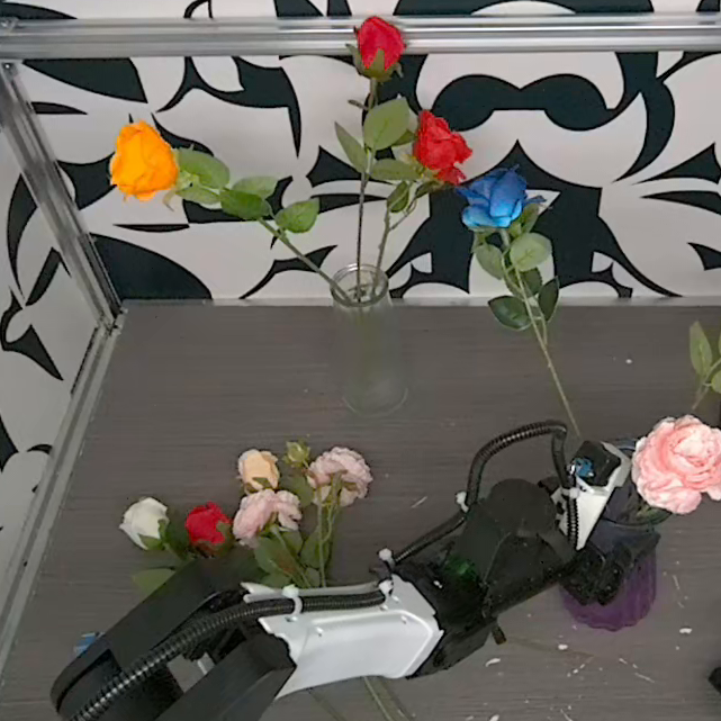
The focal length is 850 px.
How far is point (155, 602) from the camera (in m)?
0.498
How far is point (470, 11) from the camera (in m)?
0.969
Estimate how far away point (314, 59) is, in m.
0.998
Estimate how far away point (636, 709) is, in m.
0.883
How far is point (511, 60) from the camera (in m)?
1.008
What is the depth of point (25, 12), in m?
0.947
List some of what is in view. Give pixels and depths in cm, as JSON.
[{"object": "clear glass vase", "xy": [373, 363], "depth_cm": 111.2}, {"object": "small white artificial rose", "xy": [146, 521], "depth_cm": 96.7}, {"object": "large red artificial rose", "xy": [441, 153], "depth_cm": 93.8}, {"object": "small red artificial rose", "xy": [380, 44], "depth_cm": 90.5}, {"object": "orange artificial rose", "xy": [149, 163], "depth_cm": 77.4}]
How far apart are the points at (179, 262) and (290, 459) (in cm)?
39.0
